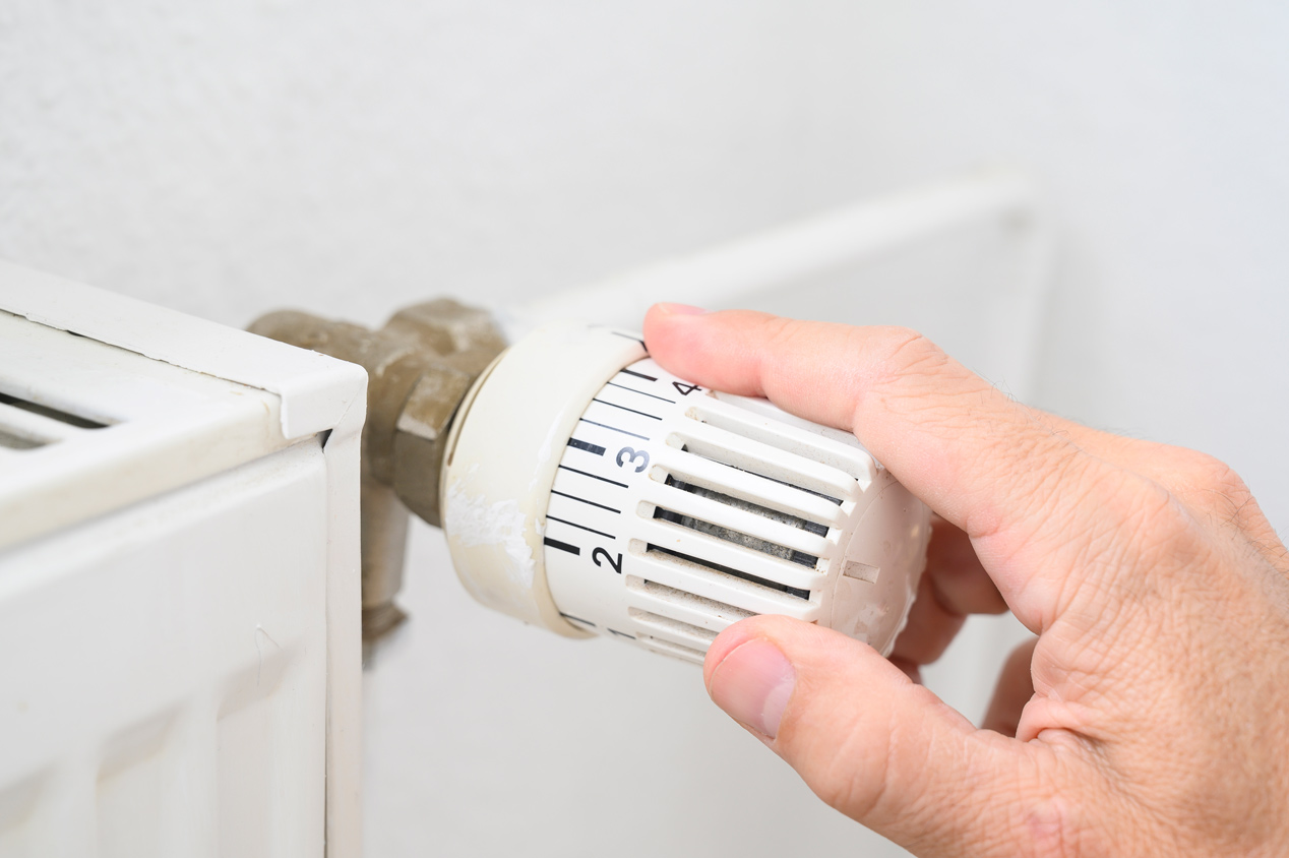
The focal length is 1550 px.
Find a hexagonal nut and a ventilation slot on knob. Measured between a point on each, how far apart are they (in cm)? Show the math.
Hexagonal nut: pixel (426, 438), depth ≈ 25.3 cm
Ventilation slot on knob: pixel (723, 571), depth ≈ 23.5 cm
Offset across the image ≈ 5.2 cm
Depth offset = 25.3 − 23.5 = 1.8 cm
Total distance = √(offset across the image² + depth offset²) = √(5.2² + 1.8²) = 5.5 cm
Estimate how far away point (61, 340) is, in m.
0.213
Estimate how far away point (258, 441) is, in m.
0.201
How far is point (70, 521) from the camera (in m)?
0.183
